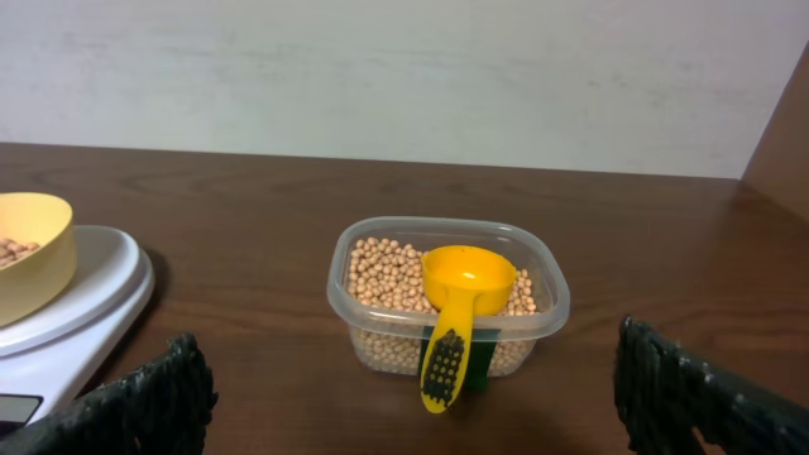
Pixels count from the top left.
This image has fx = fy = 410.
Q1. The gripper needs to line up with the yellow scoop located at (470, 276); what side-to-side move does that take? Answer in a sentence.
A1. Lining my fingers up with the yellow scoop located at (470, 276) takes a sideways move of 0.050 metres right.

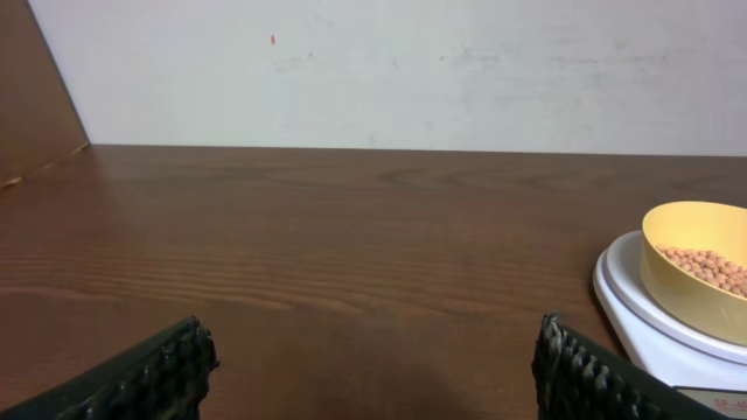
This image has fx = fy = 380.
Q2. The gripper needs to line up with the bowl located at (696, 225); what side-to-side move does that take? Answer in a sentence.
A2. Lining my fingers up with the bowl located at (696, 225) takes a sideways move of 0.259 metres right.

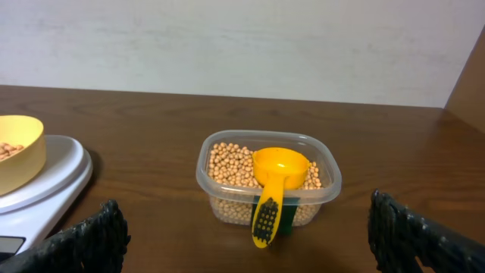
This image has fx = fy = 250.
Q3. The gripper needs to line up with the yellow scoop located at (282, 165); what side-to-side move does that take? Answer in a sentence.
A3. Lining my fingers up with the yellow scoop located at (282, 165) takes a sideways move of 0.050 metres right.

